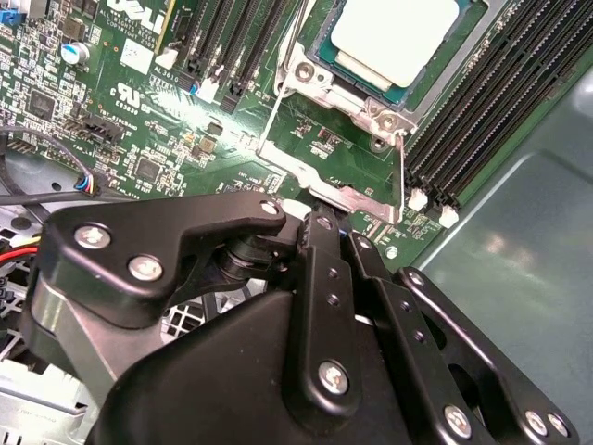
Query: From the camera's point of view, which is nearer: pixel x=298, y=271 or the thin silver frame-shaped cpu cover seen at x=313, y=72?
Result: Pixel x=298, y=271.
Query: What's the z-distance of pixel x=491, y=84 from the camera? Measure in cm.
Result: Roughly 17.0 cm.
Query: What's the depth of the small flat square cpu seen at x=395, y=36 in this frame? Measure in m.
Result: Roughly 0.155 m.
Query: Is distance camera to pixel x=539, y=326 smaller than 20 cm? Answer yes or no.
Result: Yes.
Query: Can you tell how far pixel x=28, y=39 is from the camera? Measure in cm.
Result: Roughly 16.7 cm.
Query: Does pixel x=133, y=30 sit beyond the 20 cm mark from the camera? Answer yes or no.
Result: No.
